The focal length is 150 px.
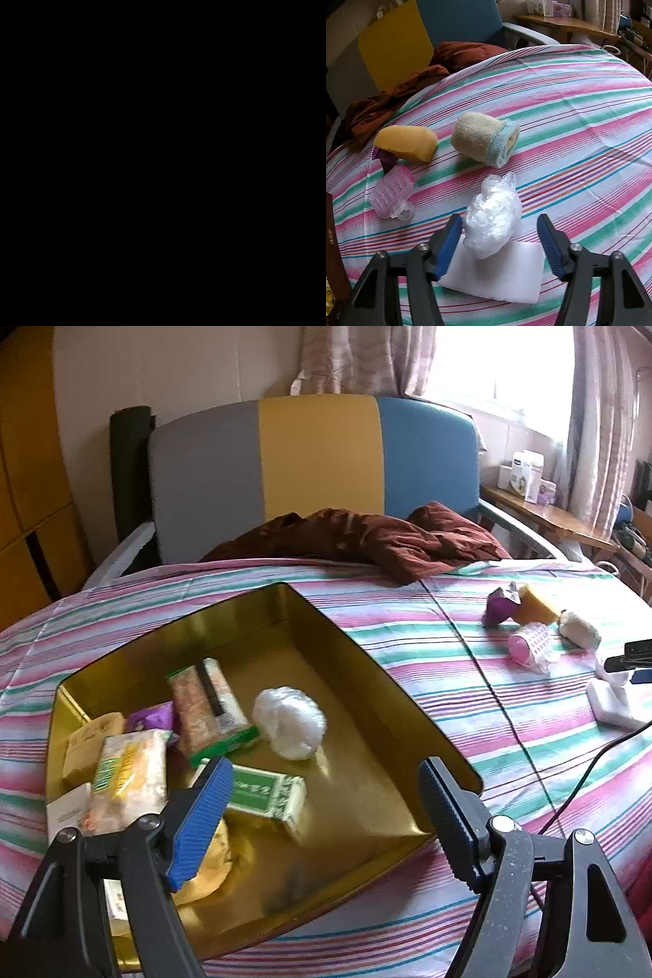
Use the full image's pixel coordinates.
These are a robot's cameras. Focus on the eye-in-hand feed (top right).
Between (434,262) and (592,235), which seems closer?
(434,262)

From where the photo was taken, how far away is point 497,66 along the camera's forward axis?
0.29 m

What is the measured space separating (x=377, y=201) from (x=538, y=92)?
0.28 metres

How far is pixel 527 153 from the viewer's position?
176 mm

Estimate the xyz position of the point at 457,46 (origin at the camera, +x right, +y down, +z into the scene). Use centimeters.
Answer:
(-11.4, -40.3, 41.3)

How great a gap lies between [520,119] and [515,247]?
0.16 meters

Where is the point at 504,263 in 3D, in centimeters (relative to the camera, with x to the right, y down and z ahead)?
(1.2, 8.1, 10.5)

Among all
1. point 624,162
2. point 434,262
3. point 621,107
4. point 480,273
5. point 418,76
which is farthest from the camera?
point 418,76

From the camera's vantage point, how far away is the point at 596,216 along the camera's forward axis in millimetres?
123

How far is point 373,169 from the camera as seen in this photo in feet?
0.72

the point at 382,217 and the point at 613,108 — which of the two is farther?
the point at 613,108

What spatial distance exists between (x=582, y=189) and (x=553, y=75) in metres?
0.23

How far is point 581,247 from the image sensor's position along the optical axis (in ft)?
0.21

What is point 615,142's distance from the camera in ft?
0.51

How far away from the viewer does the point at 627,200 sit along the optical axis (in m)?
0.12

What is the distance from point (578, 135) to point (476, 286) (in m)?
0.20

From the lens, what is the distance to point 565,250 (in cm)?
6.5
